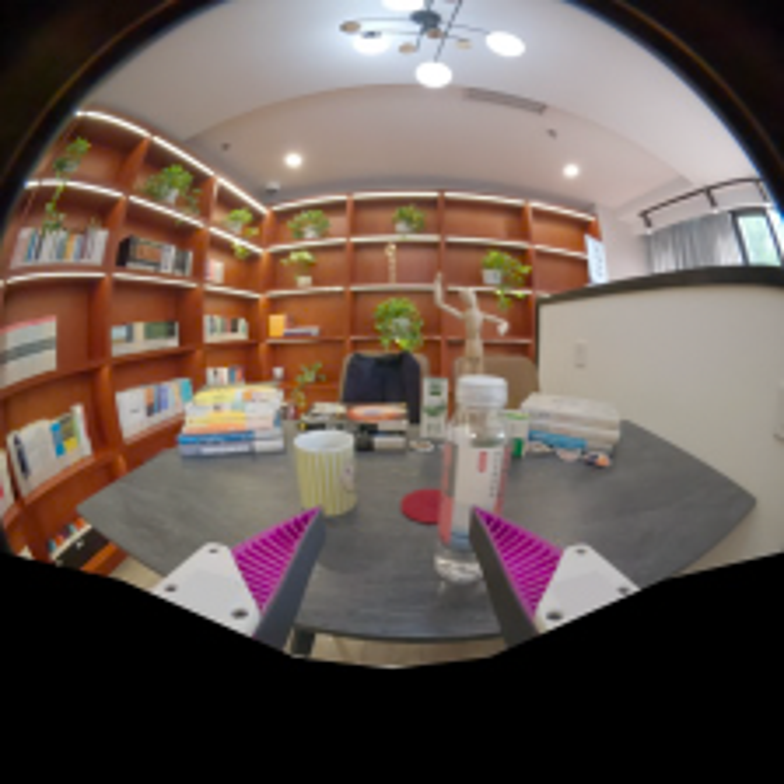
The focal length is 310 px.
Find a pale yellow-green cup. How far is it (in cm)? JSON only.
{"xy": [327, 467], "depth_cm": 35.2}
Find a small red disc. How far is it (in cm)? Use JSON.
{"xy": [428, 505], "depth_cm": 39.4}
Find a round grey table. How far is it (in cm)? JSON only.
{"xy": [211, 509], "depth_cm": 34.8}
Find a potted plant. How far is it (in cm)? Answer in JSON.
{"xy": [397, 330], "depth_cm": 248.2}
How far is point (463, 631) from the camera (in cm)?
18.6
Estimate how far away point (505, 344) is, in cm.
268.2
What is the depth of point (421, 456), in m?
0.57
